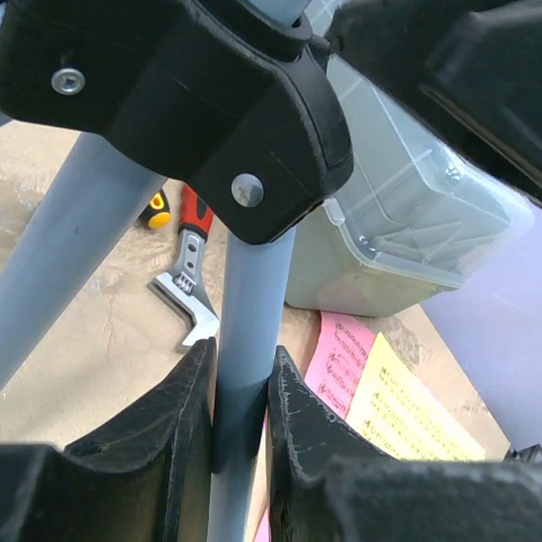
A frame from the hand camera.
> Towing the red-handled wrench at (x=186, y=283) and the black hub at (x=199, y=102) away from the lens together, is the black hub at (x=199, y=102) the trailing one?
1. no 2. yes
2. yes
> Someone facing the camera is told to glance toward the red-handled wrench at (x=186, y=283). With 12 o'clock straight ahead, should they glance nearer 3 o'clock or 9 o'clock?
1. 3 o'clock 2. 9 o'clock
1. 3 o'clock
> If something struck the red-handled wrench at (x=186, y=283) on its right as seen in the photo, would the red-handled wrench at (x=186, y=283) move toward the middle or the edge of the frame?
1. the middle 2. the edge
2. the edge
